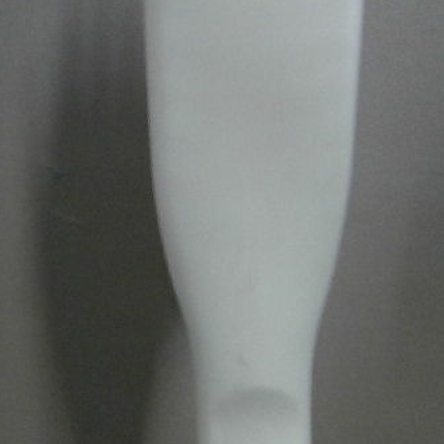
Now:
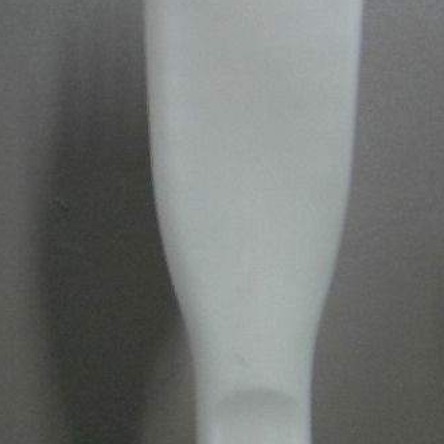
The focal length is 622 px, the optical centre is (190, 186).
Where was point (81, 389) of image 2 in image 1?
[82, 372]
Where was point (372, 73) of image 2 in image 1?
[388, 28]
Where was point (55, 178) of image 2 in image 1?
[52, 143]
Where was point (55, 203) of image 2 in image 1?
[52, 171]
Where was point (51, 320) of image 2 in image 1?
[49, 298]
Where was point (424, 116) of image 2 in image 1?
out of view
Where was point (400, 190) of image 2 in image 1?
[420, 152]
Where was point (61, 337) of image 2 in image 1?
[60, 316]
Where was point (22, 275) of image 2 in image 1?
[16, 249]
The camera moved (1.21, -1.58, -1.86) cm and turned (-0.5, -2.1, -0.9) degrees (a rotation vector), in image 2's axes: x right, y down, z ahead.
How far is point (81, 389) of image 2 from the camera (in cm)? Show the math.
Match in image 1: (82, 372)
Lens distortion: small
With the camera's turn undone = (82, 372) rotated by (0.5, 2.1, 0.9) degrees = (103, 364)
Parallax in y = 364 - 389 = -25 px
Pixels from centre = 364 - 186 = 178 px
Depth = (focal length * move down - pixels from centre * move ahead) / parallax = (622 * (-1.58) - 178 * (-1.86)) / (-25) = (-982.76 - (-331.08)) / (-25) = -651.68 / (-25) = 26.1 cm
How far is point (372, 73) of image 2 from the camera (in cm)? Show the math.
Match in image 1: (388, 28)
Lens distortion: small
With the camera's turn undone = (388, 28) rotated by (0.5, 2.1, 0.9) degrees = (416, 24)
Parallax in y = 24 - 73 = -49 px
Pixels from centre = 24 - 186 = -162 px
Depth = (focal length * move down - pixels from centre * move ahead) / parallax = (622 * (-1.58) - (-162) * (-1.86)) / (-49) = (-982.76 - 301.32) / (-49) = -1284.08 / (-49) = 26.2 cm
